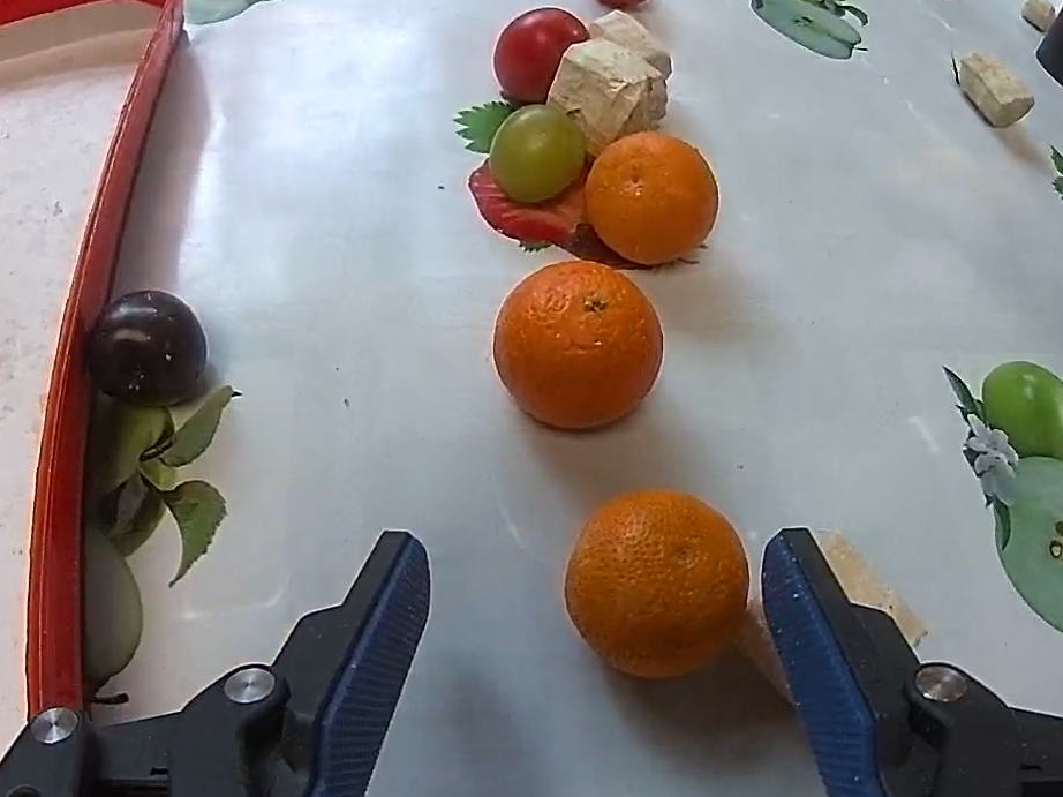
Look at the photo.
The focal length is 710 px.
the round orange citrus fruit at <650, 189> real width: 3 centimetres
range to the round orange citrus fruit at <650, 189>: 17 centimetres
